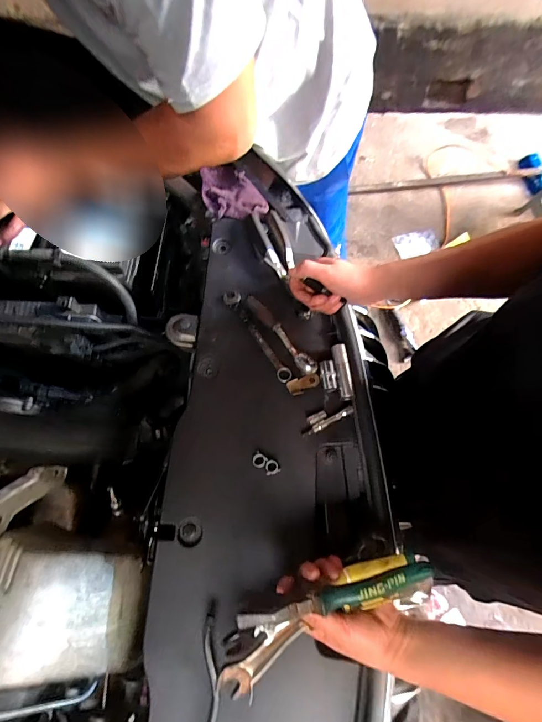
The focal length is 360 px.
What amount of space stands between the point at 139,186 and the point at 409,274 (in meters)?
0.39

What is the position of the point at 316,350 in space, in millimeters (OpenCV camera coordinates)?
(66, -15, 531)

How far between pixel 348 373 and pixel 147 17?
454 millimetres

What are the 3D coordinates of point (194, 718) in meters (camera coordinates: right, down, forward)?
(-0.081, 0.384, 0.390)

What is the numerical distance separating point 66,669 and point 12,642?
7.5cm

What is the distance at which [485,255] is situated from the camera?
42.5 centimetres

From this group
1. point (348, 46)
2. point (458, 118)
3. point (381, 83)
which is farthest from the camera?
point (381, 83)

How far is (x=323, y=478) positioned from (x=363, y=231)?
4.571 ft

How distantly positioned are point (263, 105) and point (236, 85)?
0.24 m

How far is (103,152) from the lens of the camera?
0.48 m

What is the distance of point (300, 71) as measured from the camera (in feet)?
1.88

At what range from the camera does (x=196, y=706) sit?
39.4 cm

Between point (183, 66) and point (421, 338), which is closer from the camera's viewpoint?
point (183, 66)

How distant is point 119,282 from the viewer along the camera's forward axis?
22.57 inches

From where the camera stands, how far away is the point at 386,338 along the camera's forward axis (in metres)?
1.43

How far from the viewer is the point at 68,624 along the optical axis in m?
0.47

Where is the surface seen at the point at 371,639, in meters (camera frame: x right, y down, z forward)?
(0.101, 0.281, 0.367)

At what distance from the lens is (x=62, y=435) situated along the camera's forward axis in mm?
503

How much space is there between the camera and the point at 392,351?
1.43m

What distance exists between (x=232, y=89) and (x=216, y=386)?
1.173 feet

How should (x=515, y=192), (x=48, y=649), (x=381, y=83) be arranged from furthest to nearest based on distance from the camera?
(x=381, y=83) → (x=515, y=192) → (x=48, y=649)

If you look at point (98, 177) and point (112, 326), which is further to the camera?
point (112, 326)

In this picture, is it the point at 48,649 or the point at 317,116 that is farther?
the point at 317,116
